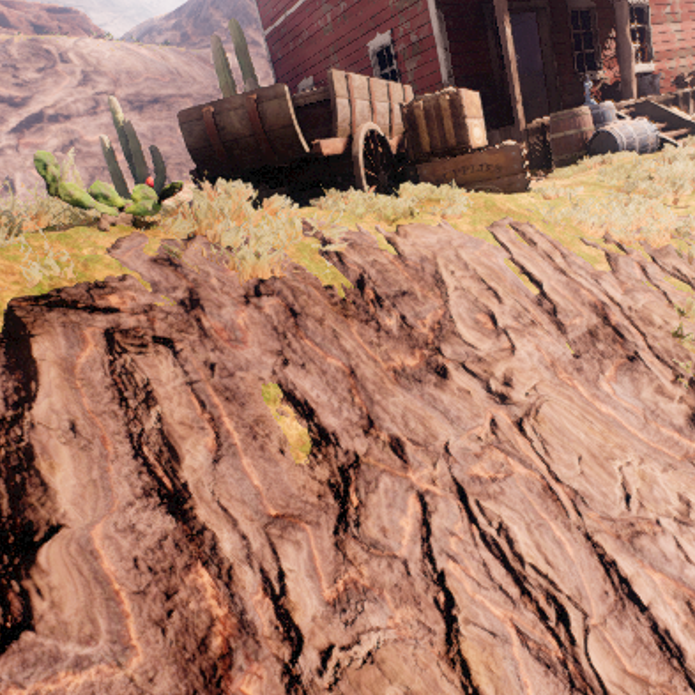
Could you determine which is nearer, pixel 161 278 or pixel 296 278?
pixel 161 278

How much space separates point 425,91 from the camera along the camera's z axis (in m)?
11.1

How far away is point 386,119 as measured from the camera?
21.7 feet

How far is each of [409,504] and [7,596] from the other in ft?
3.92

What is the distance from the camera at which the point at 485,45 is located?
417 inches

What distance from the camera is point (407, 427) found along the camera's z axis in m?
2.41

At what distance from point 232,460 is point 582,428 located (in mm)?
1732

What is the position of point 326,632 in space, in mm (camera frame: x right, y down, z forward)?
(-48, 828, 1721)

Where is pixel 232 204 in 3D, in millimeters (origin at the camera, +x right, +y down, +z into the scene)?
(-629, -821, 3314)

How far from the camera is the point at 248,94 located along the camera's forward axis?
5081 mm

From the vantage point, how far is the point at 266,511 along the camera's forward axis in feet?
6.22

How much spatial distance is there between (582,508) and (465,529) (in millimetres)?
624

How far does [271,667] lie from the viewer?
1587 millimetres

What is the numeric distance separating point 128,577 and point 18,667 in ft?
0.92

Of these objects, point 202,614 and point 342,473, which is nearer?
point 202,614

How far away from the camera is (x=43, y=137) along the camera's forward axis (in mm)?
33516

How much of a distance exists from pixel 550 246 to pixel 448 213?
808 millimetres

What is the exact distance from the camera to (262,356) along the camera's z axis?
7.64 ft

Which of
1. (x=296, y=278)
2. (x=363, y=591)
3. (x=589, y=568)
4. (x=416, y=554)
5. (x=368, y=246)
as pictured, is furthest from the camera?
(x=368, y=246)

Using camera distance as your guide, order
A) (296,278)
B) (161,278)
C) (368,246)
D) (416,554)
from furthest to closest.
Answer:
1. (368,246)
2. (296,278)
3. (161,278)
4. (416,554)

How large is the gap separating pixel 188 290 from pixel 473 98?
4724 millimetres

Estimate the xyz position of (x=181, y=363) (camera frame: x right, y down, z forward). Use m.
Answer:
(-0.58, 0.05, 2.15)
